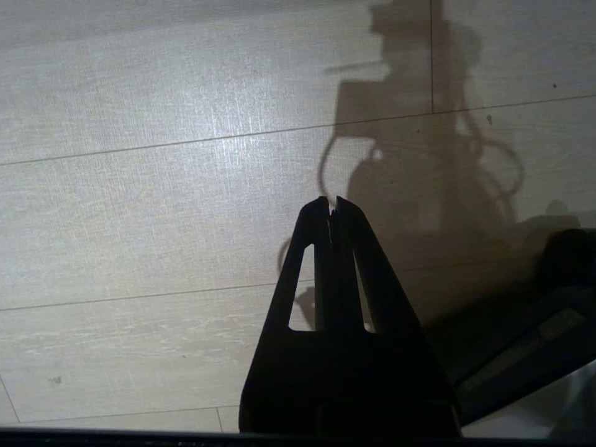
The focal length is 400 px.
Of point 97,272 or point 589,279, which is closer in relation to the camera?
point 589,279

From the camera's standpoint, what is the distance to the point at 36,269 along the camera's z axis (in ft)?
1.734

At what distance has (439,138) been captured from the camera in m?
0.471

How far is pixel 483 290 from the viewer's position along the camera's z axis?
1.753ft

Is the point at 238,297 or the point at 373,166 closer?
the point at 373,166

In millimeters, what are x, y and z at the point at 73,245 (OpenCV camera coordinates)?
(-289, 28, 516)

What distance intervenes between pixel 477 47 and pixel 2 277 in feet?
2.144

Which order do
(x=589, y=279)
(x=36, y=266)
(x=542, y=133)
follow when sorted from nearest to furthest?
(x=589, y=279), (x=542, y=133), (x=36, y=266)

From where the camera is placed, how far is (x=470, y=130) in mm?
467

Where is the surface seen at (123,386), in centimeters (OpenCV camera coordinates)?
(-25.7, 24.0, 58.9)

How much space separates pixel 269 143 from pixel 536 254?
36.8 cm

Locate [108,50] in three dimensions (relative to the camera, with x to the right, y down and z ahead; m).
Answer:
(-0.208, -0.190, 0.441)

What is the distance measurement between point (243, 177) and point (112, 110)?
16.7 cm

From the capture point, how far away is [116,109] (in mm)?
461

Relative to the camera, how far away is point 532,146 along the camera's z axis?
472 mm

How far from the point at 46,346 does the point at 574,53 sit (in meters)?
0.762

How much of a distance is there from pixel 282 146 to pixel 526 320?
0.305m

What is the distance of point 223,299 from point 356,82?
1.050 feet

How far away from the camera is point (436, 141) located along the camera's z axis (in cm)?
47.2

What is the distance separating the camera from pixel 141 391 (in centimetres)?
59.1

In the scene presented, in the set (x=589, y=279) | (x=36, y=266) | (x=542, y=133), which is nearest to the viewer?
(x=589, y=279)

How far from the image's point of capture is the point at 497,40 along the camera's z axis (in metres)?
0.436
